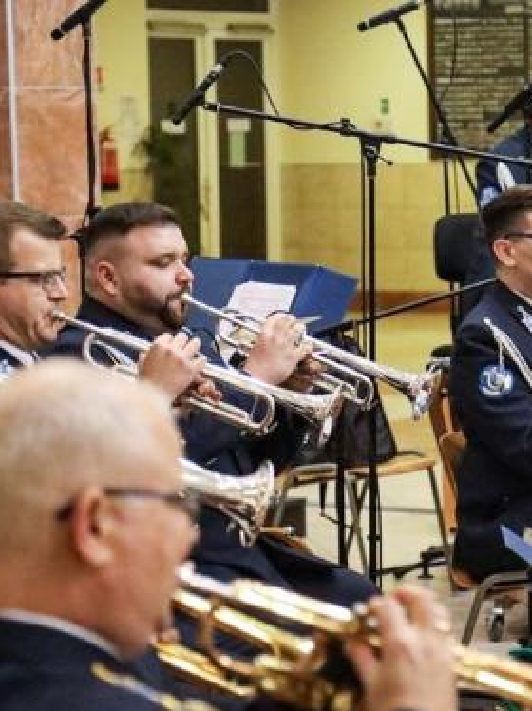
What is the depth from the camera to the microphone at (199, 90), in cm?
629.7
